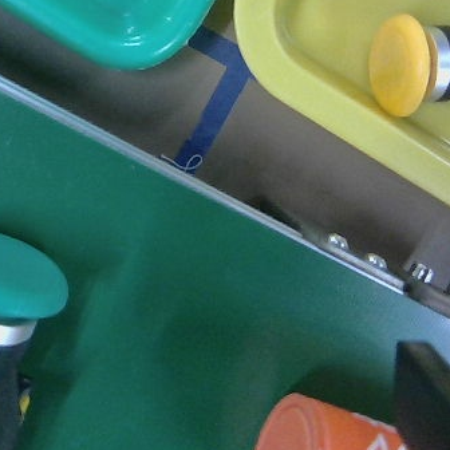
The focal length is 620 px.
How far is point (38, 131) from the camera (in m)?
0.181
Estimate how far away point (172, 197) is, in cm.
18.5
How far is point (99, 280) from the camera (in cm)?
18.7
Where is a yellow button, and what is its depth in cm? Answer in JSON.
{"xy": [401, 63], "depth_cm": 22.8}
